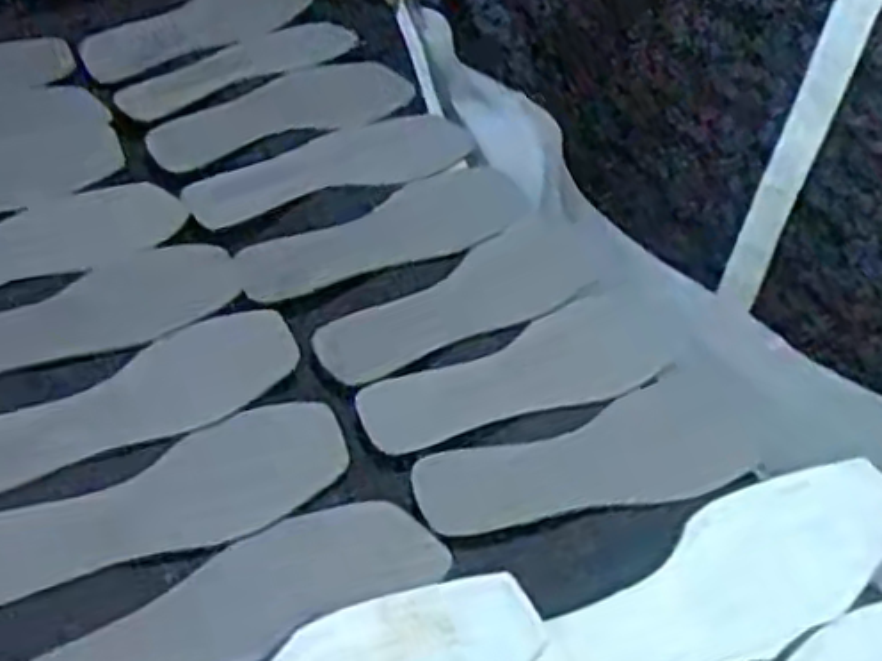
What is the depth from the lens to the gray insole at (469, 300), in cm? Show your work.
Edge pixels: (328, 374), (579, 240)
True span parallel to the image plane ~ 20.2 cm
Apparent span = sqrt((579 - 328)**2 + (374 - 240)**2) = 285 px
Focal length ~ 1070 px
Depth = focal length * true span / apparent span = 1070 * 20.2 / 285 = 75.8 cm
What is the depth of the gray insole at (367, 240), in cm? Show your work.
Edge pixels: (243, 290), (518, 187)
True span parallel to the image plane ~ 22.3 cm
Apparent span = sqrt((518 - 243)**2 + (290 - 187)**2) = 294 px
Depth = focal length * true span / apparent span = 1070 * 22.3 / 294 = 81.2 cm
